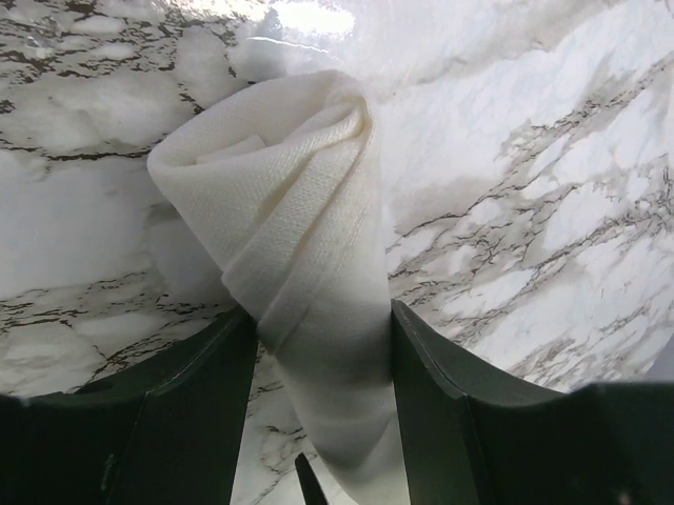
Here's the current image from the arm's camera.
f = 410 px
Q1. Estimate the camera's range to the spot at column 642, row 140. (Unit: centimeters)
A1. roughly 24.6cm

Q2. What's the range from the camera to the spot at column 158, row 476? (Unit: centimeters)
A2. roughly 6.9cm

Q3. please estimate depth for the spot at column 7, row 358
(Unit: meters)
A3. roughly 0.115m

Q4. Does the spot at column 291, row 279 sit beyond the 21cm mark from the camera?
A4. no

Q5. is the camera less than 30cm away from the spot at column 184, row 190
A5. yes

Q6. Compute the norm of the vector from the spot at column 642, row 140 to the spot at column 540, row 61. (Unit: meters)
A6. roughly 0.127m

